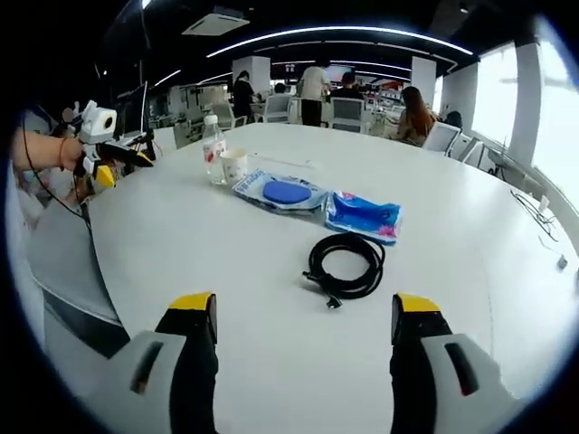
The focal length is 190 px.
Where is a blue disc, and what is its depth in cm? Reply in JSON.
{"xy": [282, 193], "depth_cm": 40.9}
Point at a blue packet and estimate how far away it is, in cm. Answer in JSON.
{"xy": [364, 217], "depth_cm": 33.9}
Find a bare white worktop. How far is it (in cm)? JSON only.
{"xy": [182, 244], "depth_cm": 29.0}
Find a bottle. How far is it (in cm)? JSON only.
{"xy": [213, 149], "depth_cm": 41.2}
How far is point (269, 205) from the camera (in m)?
0.38
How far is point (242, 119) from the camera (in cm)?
304.5
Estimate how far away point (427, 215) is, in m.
0.36
